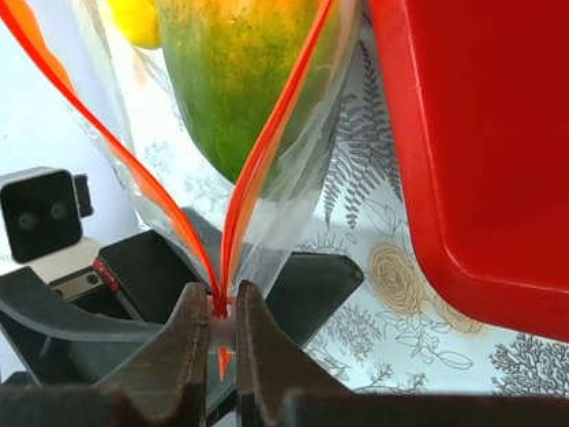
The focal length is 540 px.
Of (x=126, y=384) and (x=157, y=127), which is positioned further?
(x=157, y=127)

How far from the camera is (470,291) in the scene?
13.5cm

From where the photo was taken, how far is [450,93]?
13.8 centimetres

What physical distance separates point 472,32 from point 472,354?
0.16 m

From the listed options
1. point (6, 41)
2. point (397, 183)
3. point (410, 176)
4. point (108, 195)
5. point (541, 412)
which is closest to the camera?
point (541, 412)

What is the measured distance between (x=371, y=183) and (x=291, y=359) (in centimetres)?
19.8

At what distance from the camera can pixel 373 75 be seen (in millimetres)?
259

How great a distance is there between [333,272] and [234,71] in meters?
0.10

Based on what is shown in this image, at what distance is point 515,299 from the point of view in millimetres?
125

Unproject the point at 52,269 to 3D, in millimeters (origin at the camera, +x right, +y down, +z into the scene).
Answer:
(-112, 27, 249)

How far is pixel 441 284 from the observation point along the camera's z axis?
5.62 inches

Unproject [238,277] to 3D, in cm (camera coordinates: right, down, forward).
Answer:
(-1.3, 1.8, 14.8)

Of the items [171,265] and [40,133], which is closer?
[171,265]

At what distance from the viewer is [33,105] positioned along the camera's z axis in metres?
0.62

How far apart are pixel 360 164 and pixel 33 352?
0.588 feet

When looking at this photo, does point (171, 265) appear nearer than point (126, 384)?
No

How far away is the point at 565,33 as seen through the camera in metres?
0.15

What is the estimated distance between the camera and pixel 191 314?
11.5 cm

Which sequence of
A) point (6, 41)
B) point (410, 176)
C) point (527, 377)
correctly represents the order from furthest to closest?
1. point (6, 41)
2. point (527, 377)
3. point (410, 176)

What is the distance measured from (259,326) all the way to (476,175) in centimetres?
7.1

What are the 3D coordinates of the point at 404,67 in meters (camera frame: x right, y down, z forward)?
(0.029, -0.036, 0.136)

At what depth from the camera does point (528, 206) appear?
149 millimetres

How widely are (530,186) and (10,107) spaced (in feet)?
2.01
